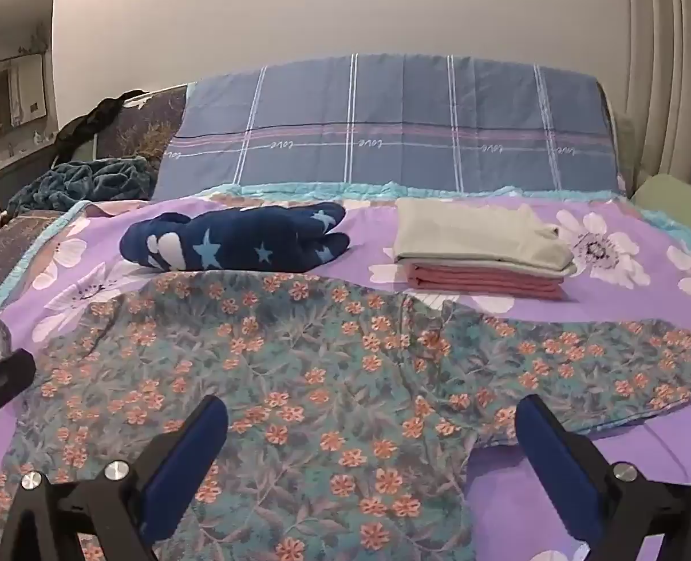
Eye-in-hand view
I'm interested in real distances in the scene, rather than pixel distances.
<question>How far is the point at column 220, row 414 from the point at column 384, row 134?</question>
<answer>98.2 cm</answer>
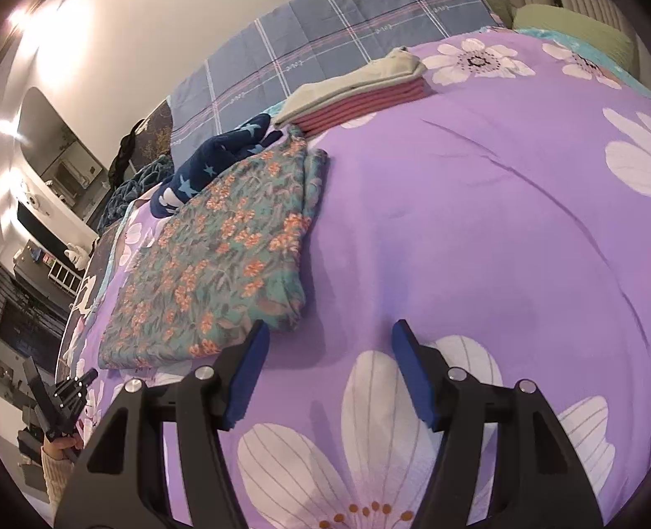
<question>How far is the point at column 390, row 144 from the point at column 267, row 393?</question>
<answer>22.9 cm</answer>
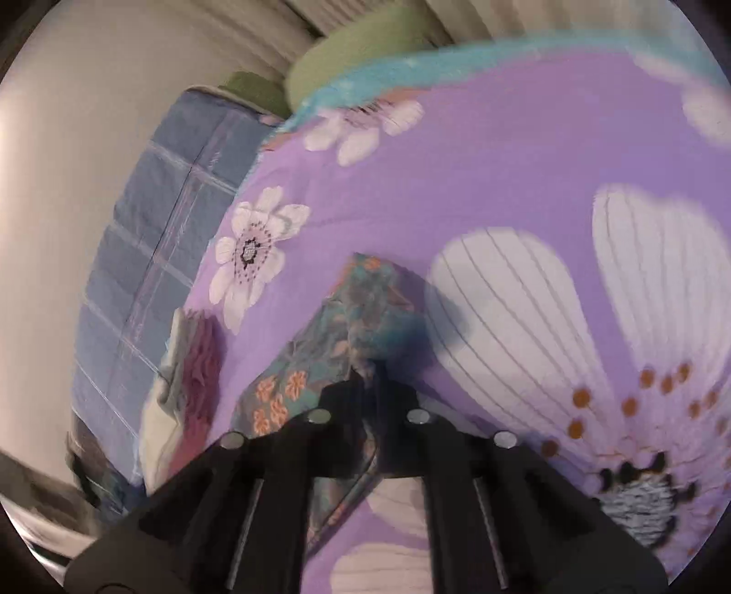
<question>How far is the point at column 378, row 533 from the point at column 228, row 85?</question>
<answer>120.9 cm</answer>
